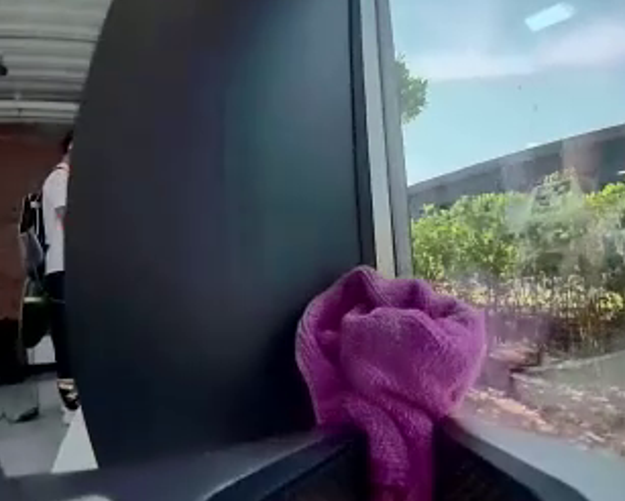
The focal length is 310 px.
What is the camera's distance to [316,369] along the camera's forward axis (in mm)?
105

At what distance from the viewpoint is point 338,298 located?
0.382 ft

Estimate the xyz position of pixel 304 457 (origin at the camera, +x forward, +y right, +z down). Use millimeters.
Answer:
(74, -5, 54)

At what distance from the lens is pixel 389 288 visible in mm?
109

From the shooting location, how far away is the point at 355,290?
0.376ft

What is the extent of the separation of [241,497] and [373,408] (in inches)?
1.91

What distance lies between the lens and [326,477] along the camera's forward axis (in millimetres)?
73

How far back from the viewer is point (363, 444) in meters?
0.085

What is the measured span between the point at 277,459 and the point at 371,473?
3.5cm

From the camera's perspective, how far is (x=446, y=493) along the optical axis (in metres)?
0.077

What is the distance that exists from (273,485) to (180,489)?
0.021m

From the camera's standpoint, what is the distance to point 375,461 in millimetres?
83

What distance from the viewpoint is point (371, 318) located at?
0.326ft

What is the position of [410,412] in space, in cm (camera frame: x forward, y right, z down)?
(8.5, 2.8, 5.1)

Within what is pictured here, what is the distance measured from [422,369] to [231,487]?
63 mm

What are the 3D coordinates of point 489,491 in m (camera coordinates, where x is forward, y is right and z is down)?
(0.057, 0.041, 0.064)

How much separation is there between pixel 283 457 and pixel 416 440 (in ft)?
0.134
